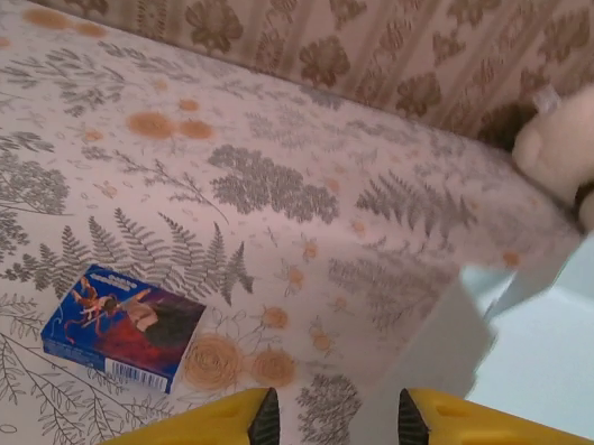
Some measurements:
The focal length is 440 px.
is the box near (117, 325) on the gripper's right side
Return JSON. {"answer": false}
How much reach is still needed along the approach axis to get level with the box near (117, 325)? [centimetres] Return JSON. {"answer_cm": 13.0}
